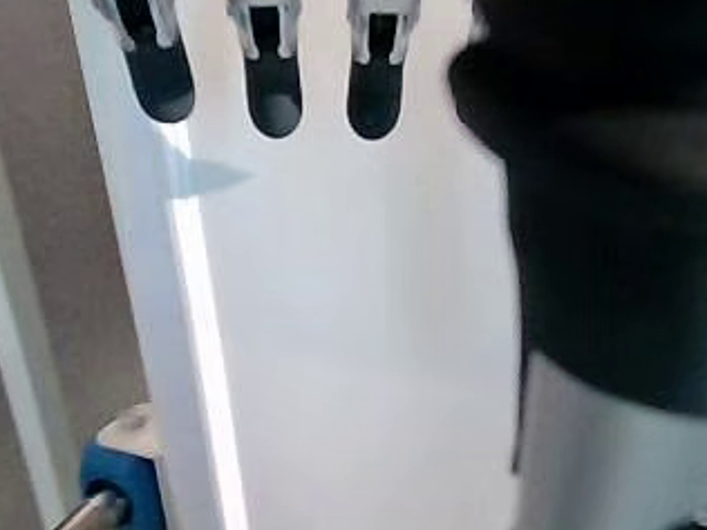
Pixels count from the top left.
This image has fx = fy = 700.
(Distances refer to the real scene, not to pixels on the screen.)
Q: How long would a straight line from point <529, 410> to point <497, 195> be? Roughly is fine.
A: ~0.13 m
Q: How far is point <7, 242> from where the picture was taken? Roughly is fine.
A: ~0.45 m
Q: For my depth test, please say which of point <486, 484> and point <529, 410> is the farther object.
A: point <486, 484>
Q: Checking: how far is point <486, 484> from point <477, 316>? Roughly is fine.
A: ~0.06 m
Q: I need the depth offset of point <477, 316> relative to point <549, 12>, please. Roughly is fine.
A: ~0.15 m
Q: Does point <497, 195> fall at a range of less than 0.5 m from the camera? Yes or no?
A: yes
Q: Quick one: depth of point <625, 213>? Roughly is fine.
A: ~0.06 m
